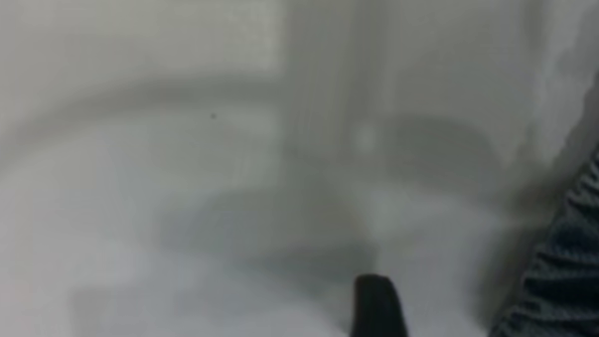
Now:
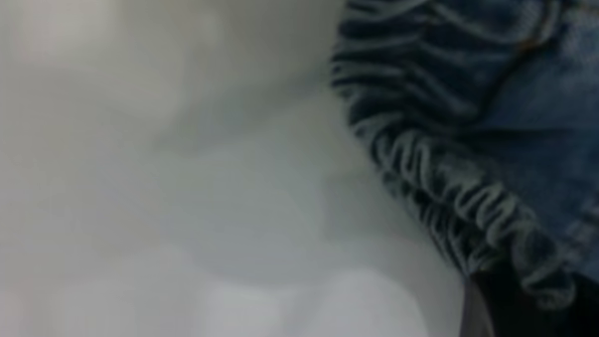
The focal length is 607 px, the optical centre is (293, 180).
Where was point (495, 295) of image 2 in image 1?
on the gripper
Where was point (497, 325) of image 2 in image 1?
on the gripper
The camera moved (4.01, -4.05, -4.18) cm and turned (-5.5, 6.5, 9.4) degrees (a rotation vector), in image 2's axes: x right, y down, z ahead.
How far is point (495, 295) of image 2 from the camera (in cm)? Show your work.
Same point in image 1: it moves with the camera, so can't triangulate
Estimated depth ≈ 11.5 cm
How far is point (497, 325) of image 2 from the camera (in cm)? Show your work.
Same point in image 1: it moves with the camera, so can't triangulate
Estimated depth ≈ 10.5 cm
